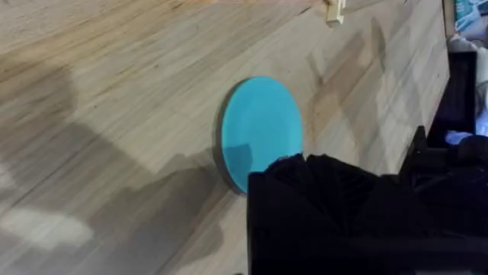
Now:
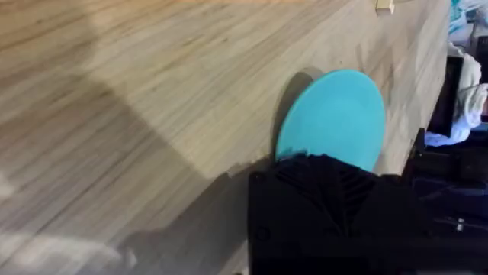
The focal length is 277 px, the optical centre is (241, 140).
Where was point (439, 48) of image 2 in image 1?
[433, 45]
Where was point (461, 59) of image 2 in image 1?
[474, 53]
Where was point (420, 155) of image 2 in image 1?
[418, 152]
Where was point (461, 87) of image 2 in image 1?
[479, 81]
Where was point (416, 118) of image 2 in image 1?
[411, 116]
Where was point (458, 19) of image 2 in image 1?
[470, 13]
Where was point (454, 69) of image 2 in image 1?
[469, 63]
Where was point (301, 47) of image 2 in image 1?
[238, 64]
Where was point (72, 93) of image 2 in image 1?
[32, 113]
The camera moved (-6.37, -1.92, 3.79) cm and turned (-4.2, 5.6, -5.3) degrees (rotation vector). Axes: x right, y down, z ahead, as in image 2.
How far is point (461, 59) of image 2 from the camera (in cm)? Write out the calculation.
In image 1: (474, 53)
Lens distortion: small
With the camera's turn undone = (474, 53) rotated by (4.2, -5.6, 5.3) degrees = (443, 57)
Shift in x = 443 - 461 = -18 px
Pixels from centre = 443 - 241 = 202 px
Depth = (focal length * move right - pixels from centre * move ahead) / shift = (277 * (-6.37) - 202 * 3.79) / (-18) = (-1764.49 - 765.58) / (-18) = -2530.07 / (-18) = 140.6 cm
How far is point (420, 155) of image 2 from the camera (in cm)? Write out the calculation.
In image 1: (418, 152)
Lens distortion: small
With the camera's turn undone = (418, 152) rotated by (4.2, -5.6, 5.3) degrees = (381, 146)
Shift in x = 381 - 420 = -39 px
Pixels from centre = 381 - 241 = 140 px
Depth = (focal length * move right - pixels from centre * move ahead) / shift = (277 * (-6.37) - 140 * 3.79) / (-39) = (-1764.49 - 530.6) / (-39) = -2295.09 / (-39) = 58.8 cm
